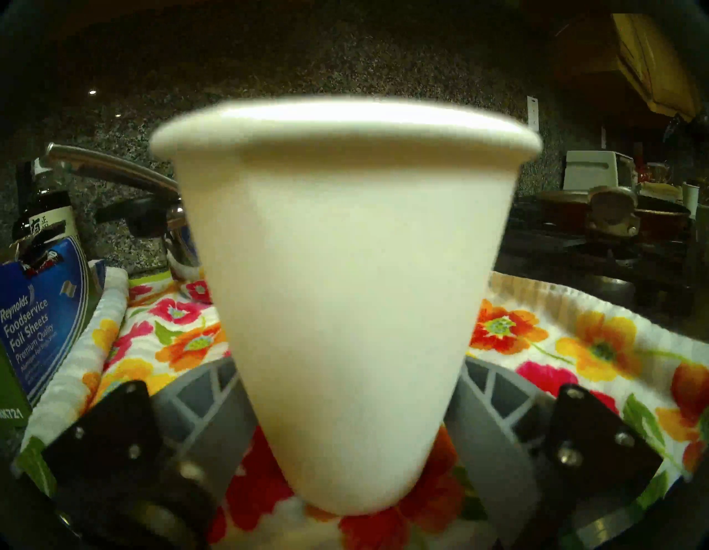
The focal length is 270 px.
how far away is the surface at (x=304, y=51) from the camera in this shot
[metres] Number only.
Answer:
0.445
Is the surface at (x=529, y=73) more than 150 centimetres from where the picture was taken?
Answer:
No.
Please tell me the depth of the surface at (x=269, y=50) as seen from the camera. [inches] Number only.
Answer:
16.4
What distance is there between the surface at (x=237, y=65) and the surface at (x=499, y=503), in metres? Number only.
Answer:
0.591
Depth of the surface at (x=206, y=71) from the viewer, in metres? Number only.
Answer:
0.382
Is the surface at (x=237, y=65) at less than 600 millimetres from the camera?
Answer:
Yes.
